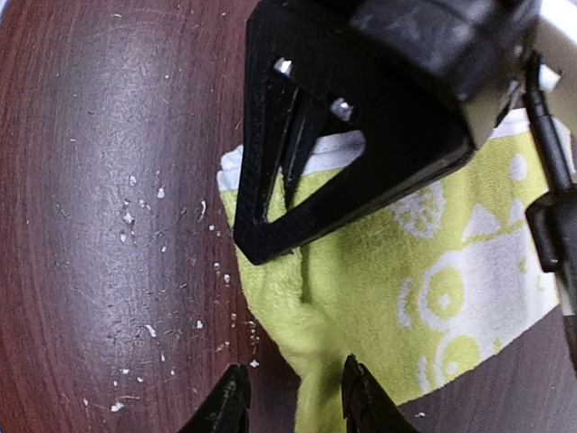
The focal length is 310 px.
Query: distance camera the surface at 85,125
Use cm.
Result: ~11 cm.
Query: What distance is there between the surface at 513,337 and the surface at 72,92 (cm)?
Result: ~26 cm.
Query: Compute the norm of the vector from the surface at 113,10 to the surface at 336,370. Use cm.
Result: ~19 cm.
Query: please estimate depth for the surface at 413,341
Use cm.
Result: ~12 cm.
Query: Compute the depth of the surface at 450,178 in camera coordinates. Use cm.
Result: ~13 cm.
